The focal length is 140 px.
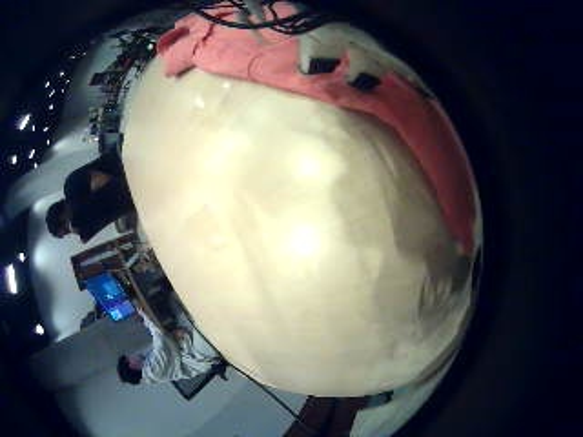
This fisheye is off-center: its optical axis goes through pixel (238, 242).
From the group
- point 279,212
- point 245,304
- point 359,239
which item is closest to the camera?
point 359,239

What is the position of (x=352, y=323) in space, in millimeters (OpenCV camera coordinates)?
(88, 63, 75)

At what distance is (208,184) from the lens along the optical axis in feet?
0.38

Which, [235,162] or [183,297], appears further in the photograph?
[183,297]

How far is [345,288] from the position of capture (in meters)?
0.07

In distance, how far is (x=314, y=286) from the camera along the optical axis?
88 mm

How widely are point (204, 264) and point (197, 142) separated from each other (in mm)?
136

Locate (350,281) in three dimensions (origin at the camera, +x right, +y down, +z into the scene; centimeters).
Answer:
(7.3, 2.5, 7.0)

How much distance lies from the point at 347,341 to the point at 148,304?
1033 mm

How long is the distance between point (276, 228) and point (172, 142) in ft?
0.51

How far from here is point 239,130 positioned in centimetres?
8.0

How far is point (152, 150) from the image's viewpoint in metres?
0.16

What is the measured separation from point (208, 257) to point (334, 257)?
0.12 m

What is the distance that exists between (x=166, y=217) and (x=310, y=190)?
0.20 meters

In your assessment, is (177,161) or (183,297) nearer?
(177,161)

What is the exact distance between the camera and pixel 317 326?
0.313 ft

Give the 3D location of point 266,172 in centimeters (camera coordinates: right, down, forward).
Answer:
(1.9, -4.6, 8.2)

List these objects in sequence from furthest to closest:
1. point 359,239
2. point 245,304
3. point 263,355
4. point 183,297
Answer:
point 183,297 → point 263,355 → point 245,304 → point 359,239

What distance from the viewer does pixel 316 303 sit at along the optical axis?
9.1 centimetres

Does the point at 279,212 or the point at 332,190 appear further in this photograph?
the point at 279,212

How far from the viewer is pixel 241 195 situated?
0.10 metres

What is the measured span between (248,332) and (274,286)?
0.331 feet

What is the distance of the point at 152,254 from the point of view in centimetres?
221.9
